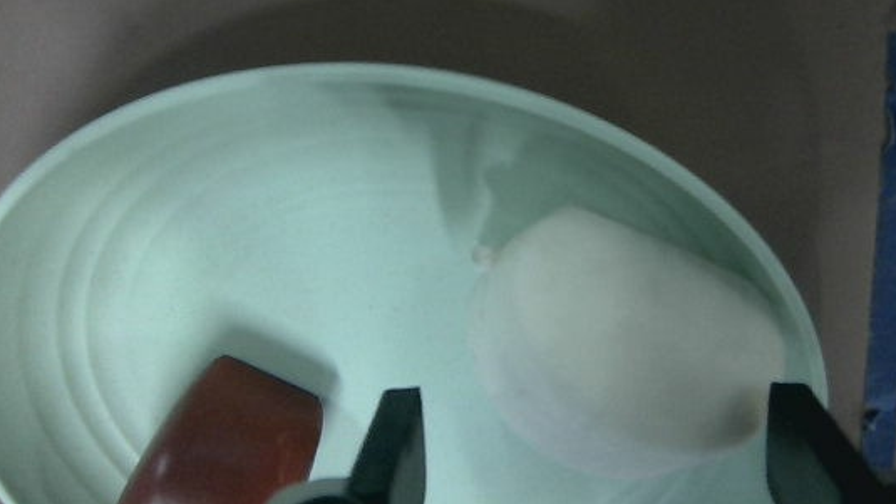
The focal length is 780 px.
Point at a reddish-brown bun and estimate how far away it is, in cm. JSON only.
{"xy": [218, 454], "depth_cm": 17.7}
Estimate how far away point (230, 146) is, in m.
0.164
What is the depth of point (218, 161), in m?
0.167
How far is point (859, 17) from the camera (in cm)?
15.7
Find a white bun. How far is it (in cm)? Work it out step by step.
Pixel: (628, 354)
Endpoints: (570, 466), (669, 244)
Span in the image = √((669 - 570)² + (466 - 244)²) = 243 px
True span ≈ 5.2 cm
Depth = focal length · true span / span in the image = 780 · 5.2 / 243 = 16.7 cm
